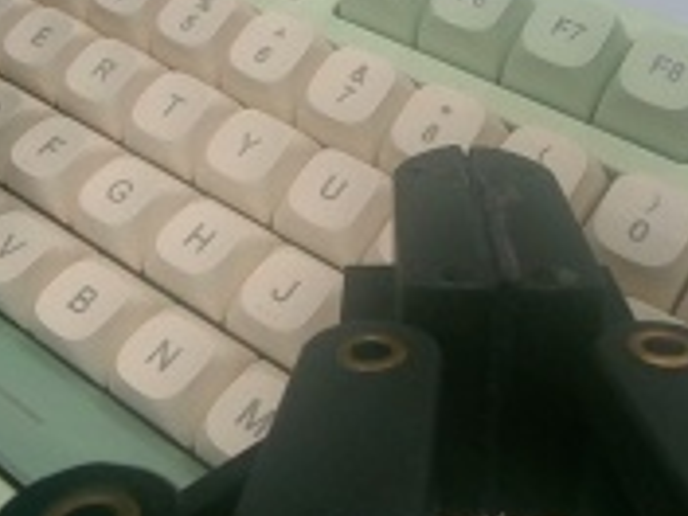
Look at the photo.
Question: how far is point (52, 447) from point (181, 13) in real life
Measure in centimetres.
Answer: 8.6

Question: how far is point (158, 64) from point (44, 17) in real life
Measure in centimetres.
Answer: 3.0

Question: how far is point (686, 451) from point (41, 130) in real life
Measure in centimetres.
Answer: 13.7

Question: Depth reading at point (686, 451), in centimetres?
Answer: 5.9

